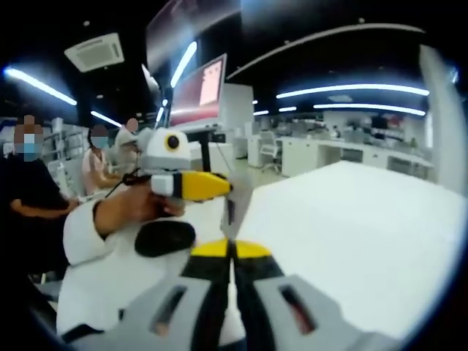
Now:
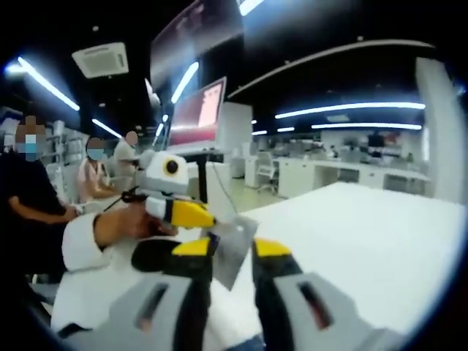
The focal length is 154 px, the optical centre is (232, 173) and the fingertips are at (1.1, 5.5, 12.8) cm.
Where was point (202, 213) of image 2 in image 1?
[216, 180]
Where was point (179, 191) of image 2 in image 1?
[183, 167]
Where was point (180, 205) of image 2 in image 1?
[190, 177]
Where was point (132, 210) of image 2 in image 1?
[135, 192]
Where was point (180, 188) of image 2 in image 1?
[184, 163]
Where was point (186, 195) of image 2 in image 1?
[192, 170]
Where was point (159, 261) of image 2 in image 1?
[166, 243]
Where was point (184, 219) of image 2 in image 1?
[196, 190]
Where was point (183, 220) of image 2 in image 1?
[194, 192]
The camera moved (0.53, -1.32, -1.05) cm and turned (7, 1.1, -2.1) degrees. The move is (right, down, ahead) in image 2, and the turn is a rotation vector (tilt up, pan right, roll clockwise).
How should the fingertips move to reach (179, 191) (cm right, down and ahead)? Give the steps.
In image 1: (183, 167)
Lens distortion: small
Without the rotation = (183, 167) rotated by (-7, -1.1, 2.1) degrees = (180, 184)
Disparity in y = 184 − 191 = -7 px, too small to triangulate
Depth by eye ≈ 25.1 cm
Right of the camera ≈ -9.1 cm
Down from the camera ≈ 3.1 cm
From the fingertips = (right, down, depth) − fingertips = (-9.1, 3.1, 25.1) − (1.1, 5.5, 12.8) = (-10.2, -2.4, 12.3) cm
Between the fingers? no
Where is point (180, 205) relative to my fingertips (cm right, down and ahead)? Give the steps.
In image 1: (190, 177)
Lens distortion: small
Without the rotation = (190, 177) rotated by (-7, -1.1, 2.1) degrees = (186, 194)
Disparity in y = 194 − 205 = -11 px
Pixels from centre = 194 − 173 = 21 px
Depth = (focal length × move down − pixels from centre × move ahead) ÷ disparity = (154 × (-1.32) − 21 × (-1.05)) ÷ (-11) = (-203.28 − (-22.05)) ÷ (-11) = -181.23 ÷ (-11) = 16.5 cm
Right of the camera ≈ -5.9 cm
Down from the camera ≈ 3.7 cm
From the fingertips = (right, down, depth) − fingertips = (-5.9, 3.7, 16.5) − (1.1, 5.5, 12.8) = (-7.0, -1.8, 3.7) cm
Between the fingers? no
